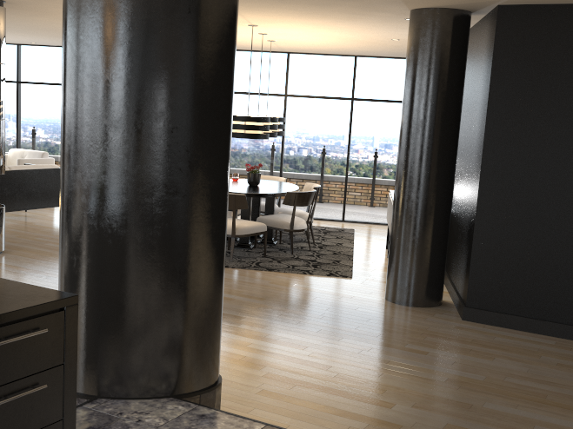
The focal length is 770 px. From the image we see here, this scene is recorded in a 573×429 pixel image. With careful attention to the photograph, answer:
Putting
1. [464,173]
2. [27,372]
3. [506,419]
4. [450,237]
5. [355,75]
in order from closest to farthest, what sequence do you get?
[27,372], [506,419], [464,173], [450,237], [355,75]

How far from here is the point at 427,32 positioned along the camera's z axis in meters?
6.99

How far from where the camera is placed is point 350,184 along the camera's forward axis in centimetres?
1288

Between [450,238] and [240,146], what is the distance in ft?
18.0

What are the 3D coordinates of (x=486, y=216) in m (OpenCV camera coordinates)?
(1.74, 0.02, 6.75)

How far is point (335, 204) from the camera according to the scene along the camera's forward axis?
1295cm

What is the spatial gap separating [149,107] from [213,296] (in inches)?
41.8

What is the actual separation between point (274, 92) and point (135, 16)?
9.25m

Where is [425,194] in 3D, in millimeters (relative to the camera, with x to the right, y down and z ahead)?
(1279, -186, 7134)

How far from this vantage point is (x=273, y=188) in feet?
32.5

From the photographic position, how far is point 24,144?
48.1 feet

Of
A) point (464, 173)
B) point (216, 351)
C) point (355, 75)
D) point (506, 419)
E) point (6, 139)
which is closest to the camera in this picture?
point (216, 351)

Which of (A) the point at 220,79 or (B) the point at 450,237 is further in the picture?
(B) the point at 450,237

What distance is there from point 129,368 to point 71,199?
3.00ft

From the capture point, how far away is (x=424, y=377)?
17.3 feet

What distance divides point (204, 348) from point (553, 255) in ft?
11.9

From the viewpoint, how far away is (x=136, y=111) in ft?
12.2

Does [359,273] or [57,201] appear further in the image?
[57,201]

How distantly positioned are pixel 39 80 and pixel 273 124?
5940 millimetres

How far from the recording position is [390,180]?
12.8m

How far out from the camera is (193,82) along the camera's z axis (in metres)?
3.81

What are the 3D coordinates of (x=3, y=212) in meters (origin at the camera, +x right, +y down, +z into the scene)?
(-3.14, -0.02, 8.40)

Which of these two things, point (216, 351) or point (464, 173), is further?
point (464, 173)
